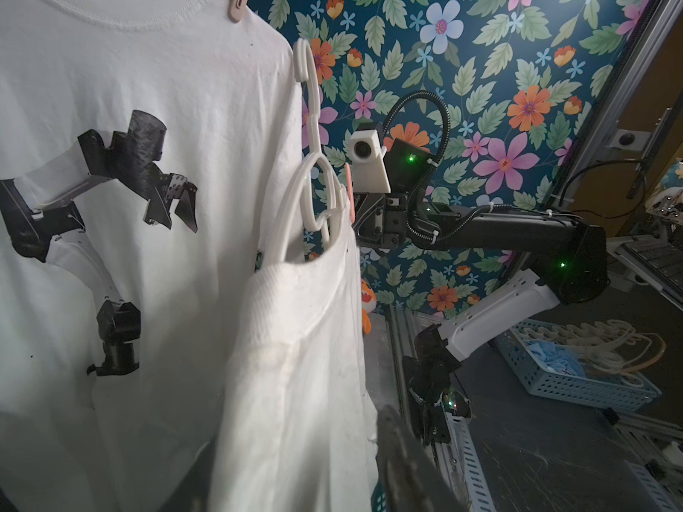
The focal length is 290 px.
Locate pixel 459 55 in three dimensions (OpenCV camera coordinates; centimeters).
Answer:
(26.8, -43.2, 68.9)

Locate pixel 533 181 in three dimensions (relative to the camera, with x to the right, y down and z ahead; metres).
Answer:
(0.500, -0.181, 0.800)

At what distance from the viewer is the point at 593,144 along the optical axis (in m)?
0.745

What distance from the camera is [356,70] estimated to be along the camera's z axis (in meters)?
0.698

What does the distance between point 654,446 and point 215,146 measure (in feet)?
3.565

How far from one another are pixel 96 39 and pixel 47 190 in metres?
0.141

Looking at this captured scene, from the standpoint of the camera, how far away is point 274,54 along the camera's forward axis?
324mm

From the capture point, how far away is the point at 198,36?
0.283 m

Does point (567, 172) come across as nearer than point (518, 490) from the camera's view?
No

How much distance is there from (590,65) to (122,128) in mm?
932

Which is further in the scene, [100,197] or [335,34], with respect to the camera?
[335,34]

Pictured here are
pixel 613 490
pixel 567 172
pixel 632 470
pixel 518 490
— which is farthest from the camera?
pixel 567 172

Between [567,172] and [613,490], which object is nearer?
[613,490]

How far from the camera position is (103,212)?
0.284 metres

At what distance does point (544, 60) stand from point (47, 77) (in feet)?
2.926

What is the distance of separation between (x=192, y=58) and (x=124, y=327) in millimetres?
294

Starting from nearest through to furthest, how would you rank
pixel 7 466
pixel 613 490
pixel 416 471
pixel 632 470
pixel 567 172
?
pixel 416 471 < pixel 7 466 < pixel 613 490 < pixel 632 470 < pixel 567 172

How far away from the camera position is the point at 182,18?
27.1 cm

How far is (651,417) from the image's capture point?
0.798m

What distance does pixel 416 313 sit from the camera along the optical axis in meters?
0.946

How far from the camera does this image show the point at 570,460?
2.039ft

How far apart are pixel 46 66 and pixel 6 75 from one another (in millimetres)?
29

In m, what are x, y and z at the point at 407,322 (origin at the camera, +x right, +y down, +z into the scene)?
(0.195, 0.191, 0.888)
